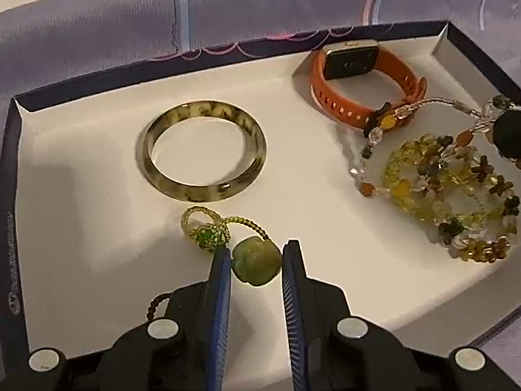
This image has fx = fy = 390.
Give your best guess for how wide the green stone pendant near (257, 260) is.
0.017 metres
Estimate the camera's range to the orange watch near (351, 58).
0.231 metres
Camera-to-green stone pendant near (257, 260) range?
0.129 metres
